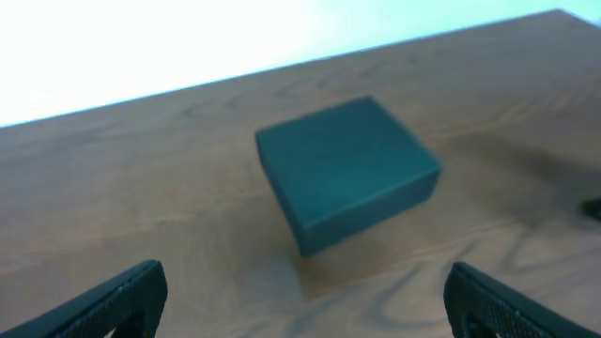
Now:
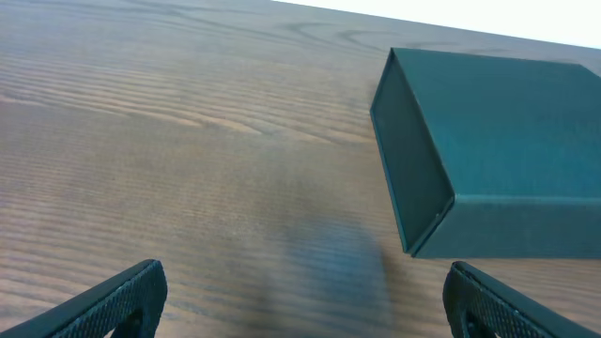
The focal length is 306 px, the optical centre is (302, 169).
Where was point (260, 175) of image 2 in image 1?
[205, 245]
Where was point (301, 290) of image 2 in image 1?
[252, 303]
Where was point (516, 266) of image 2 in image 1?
[366, 235]
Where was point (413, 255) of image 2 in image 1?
[308, 255]
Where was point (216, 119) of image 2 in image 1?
[162, 218]
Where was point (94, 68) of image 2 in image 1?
[56, 215]
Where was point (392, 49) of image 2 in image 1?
[257, 133]
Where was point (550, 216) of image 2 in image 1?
[357, 212]
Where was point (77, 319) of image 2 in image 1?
on the gripper
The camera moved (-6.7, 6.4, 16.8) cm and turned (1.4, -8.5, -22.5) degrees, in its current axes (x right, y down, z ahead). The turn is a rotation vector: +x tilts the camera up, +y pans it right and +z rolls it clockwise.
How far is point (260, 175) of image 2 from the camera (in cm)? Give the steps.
In image 1: (205, 245)
Lens distortion: small
Corrected for the turn = (205, 245) rotated by (-1.4, 8.5, 22.5) degrees = (230, 217)
Disparity in y = 217 - 175 = 42 px
Pixels from centre = 217 - 169 = 48 px
Depth = (focal length · move down - pixels from centre · move ahead) / disparity = (306 · 6.4 - 48 · 16.8) / 42 = (1958.4 - 806.4) / 42 = 1152 / 42 = 27.4 cm
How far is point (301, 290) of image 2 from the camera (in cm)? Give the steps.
In image 1: (252, 303)
Lens distortion: small
Corrected for the turn = (252, 303) rotated by (-1.4, 8.5, 22.5) degrees = (248, 288)
Disparity in x = 248 - 301 = -53 px
Pixels from centre = 248 - 302 = -54 px
Depth = (focal length · move right - pixels from centre · move ahead) / disparity = (306 · (-6.7) - (-54) · 16.8) / (-53) = (-2050.2 - (-907.2)) / (-53) = -1143 / (-53) = 21.6 cm
